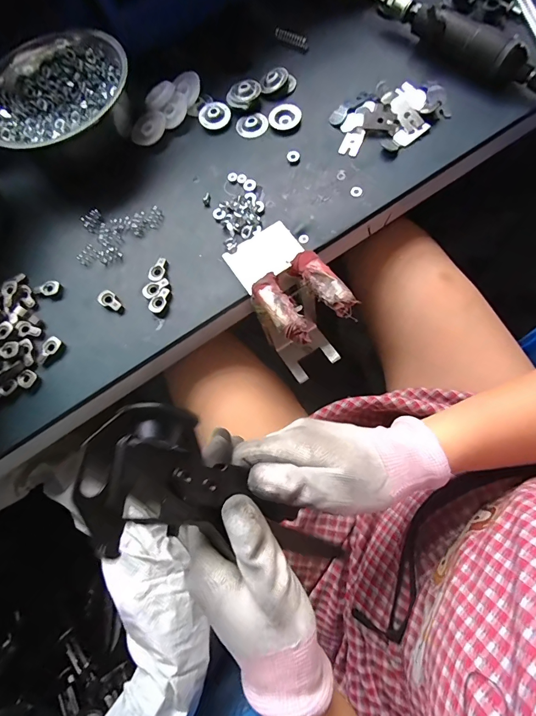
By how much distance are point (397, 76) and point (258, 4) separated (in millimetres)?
205

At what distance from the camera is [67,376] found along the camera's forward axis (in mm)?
372

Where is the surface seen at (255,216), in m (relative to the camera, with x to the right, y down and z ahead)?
(-0.014, -0.154, 0.397)

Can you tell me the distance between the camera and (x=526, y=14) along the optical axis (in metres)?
0.45

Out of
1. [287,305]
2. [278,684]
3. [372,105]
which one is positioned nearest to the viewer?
[278,684]

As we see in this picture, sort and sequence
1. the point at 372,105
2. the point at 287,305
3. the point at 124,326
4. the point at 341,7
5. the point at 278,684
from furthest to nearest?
the point at 341,7
the point at 372,105
the point at 124,326
the point at 287,305
the point at 278,684

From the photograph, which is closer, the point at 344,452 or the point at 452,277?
the point at 344,452

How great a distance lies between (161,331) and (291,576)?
258 mm

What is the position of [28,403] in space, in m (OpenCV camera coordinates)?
(-0.241, 0.046, 0.364)

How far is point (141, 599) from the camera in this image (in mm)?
360

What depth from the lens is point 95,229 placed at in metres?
0.42

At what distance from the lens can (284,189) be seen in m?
0.41

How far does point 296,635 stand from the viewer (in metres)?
0.20

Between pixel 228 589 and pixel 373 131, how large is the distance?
471 mm

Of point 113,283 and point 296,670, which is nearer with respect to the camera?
point 296,670

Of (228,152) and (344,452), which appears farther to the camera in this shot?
(228,152)

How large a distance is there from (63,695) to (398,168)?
29.02 inches

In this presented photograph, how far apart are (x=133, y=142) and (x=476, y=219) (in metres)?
0.66

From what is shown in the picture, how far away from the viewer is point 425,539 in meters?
0.32

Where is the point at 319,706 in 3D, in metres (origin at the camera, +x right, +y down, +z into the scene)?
(0.029, 0.195, 0.202)

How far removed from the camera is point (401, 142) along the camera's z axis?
1.365ft

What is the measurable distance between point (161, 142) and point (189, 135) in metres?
0.04

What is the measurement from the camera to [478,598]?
8.42 inches
